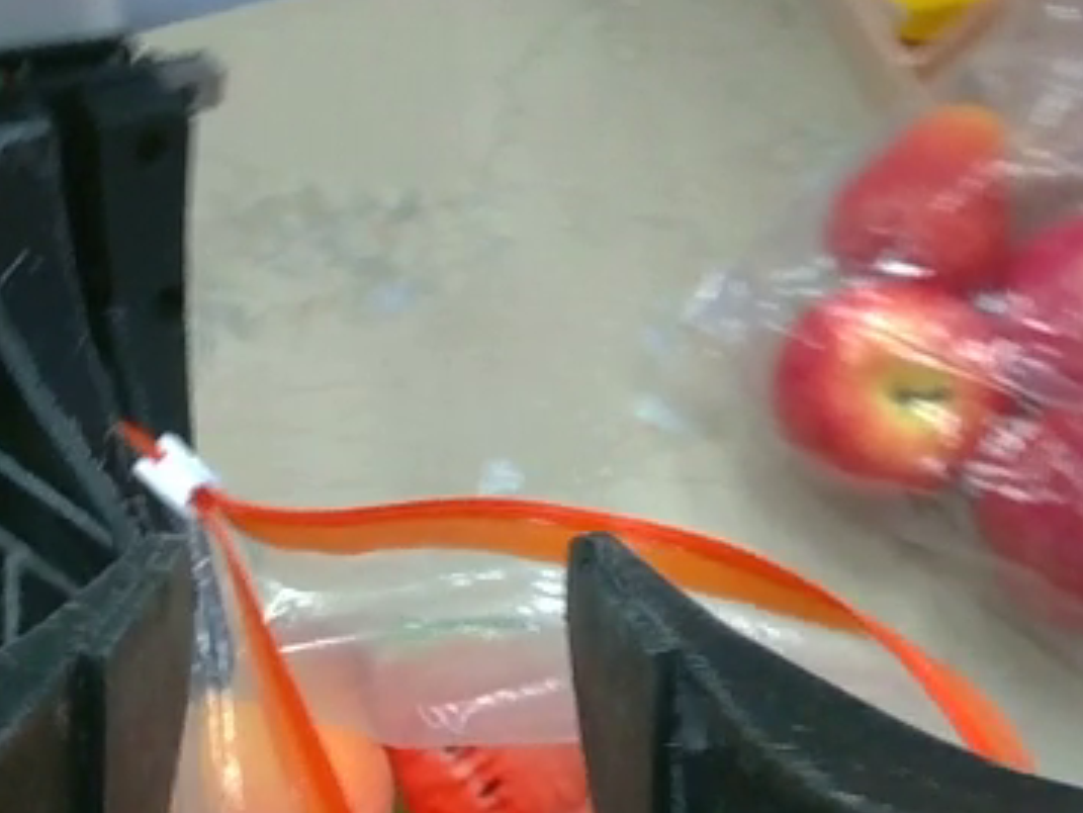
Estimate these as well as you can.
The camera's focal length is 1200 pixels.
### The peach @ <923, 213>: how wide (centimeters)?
It's about 5.5 centimeters across.

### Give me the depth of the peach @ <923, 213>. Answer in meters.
It's 0.422 meters away.

